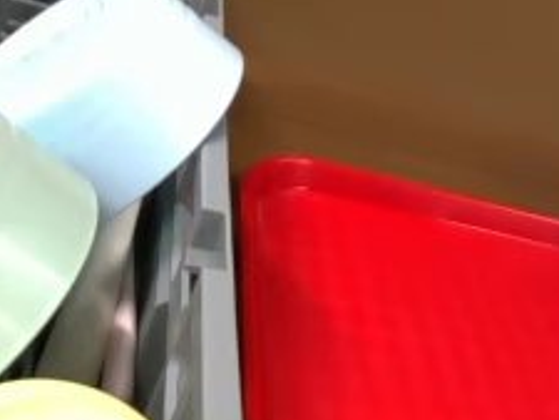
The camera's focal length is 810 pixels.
Work out how far the spot at pixel (x=552, y=334) is from the camera's viewpoint. -> 43.2 cm
The spot at pixel (x=522, y=170) from the spot at pixel (x=26, y=406), distance? -> 50.2 cm
From this vantage point, how far off is the spot at pixel (x=23, y=48)? -> 31.7 cm
